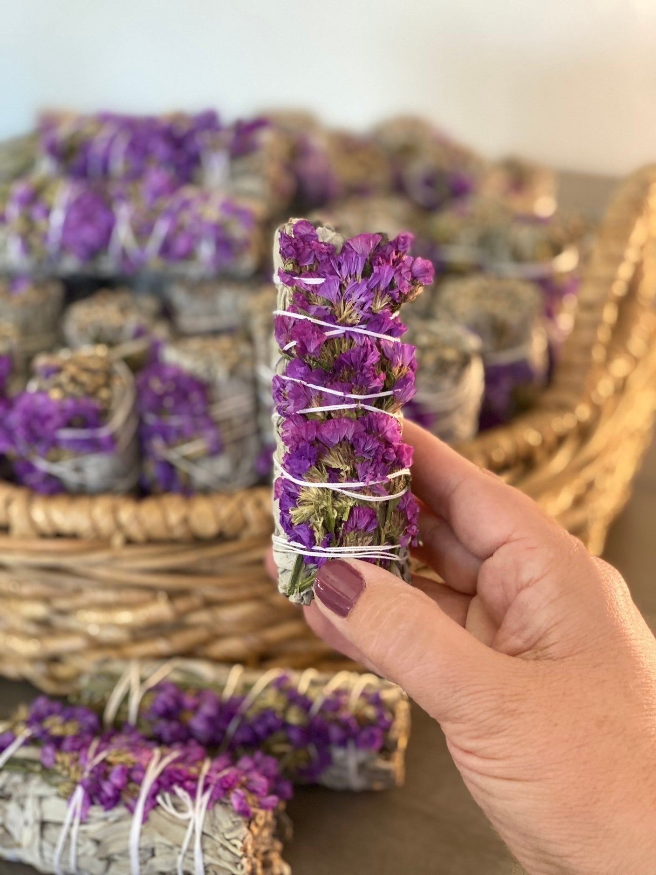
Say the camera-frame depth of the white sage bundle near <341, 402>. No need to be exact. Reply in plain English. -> Depth: 331 millimeters.
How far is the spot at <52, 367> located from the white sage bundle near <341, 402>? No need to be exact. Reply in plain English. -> Approximately 189 millimeters.
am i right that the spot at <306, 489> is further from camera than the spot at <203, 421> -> No.
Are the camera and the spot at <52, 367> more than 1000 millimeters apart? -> No.
